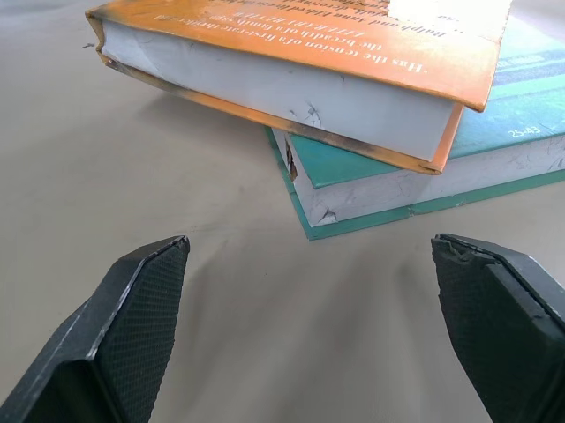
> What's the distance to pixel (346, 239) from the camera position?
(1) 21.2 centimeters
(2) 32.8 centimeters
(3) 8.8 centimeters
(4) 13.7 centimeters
4
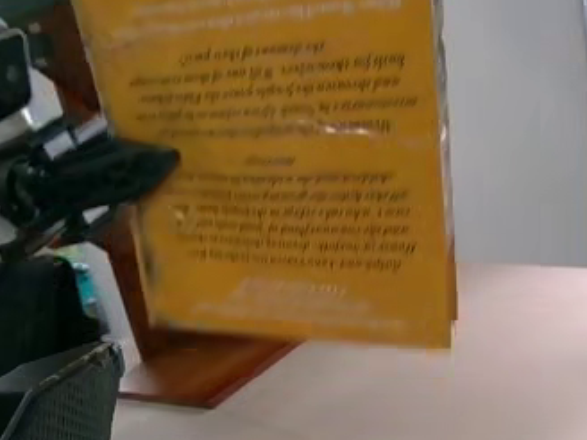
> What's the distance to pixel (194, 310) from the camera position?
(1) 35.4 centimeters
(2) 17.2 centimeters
1
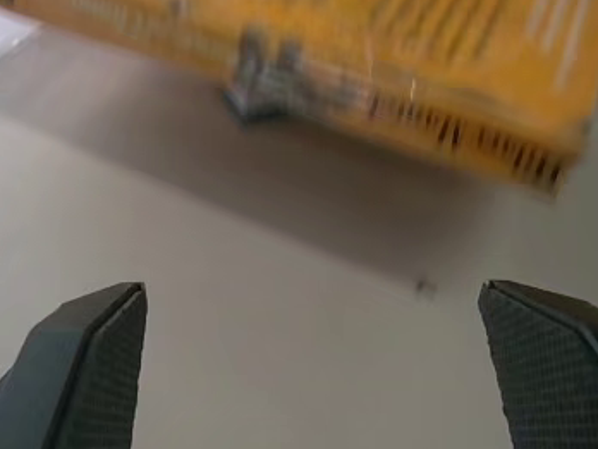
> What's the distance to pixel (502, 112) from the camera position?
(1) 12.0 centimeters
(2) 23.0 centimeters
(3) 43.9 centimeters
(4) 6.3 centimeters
2
